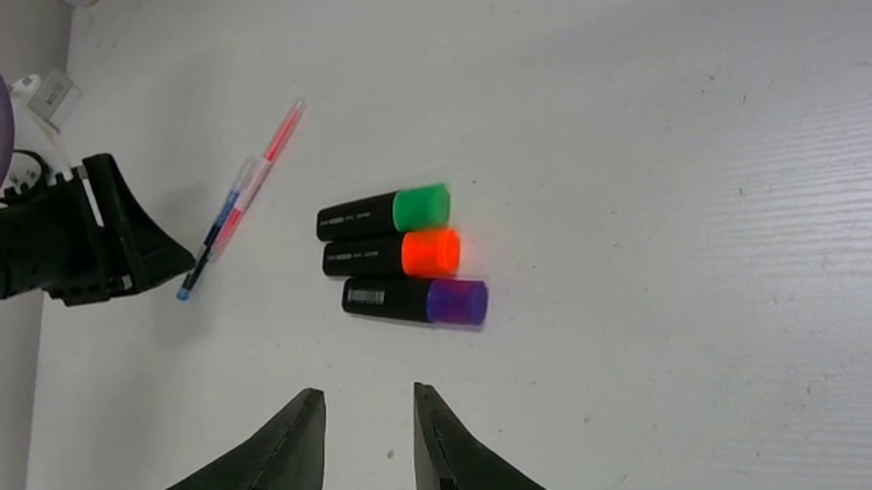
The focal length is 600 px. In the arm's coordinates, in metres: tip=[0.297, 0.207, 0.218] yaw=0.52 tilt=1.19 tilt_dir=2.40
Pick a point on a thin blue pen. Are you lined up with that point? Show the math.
Thin blue pen: at (246, 169)
Where the gripper would land if lowered vertically: (619, 419)
Error right in the picture ≈ -0.279 m
Error up in the picture ≈ 0.215 m
Picture right, in the arm's axes = (cos(yaw), sin(yaw)) = (cos(0.52), sin(0.52)) = (0.868, 0.497)
Picture up, in the arm's axes = (-sin(yaw), cos(yaw)) = (-0.497, 0.868)
Move = error right * picture right + error up * picture up = -0.279 * (0.868, 0.497) + 0.215 * (-0.497, 0.868) = (-0.349, 0.048) m
Goal = tip + move = (0.297, 0.207) + (-0.349, 0.048) = (-0.052, 0.255) m
Distance to move = sqrt((-0.349)^2 + 0.048^2) = 0.352 m
Lined up (within 0.02 m)? 0.352 >= 0.02, so no
